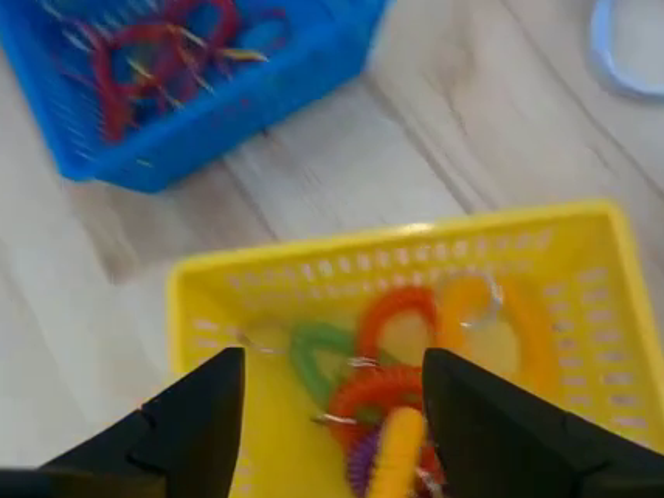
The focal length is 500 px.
fingertips → the yellow bin near column 252, row 289 - 89 millimeters.
L/R of the blue bin near column 194, row 134 w.r.t. gripper - Left.
the blue bin near column 194, row 134 depth value - 211 millimeters.
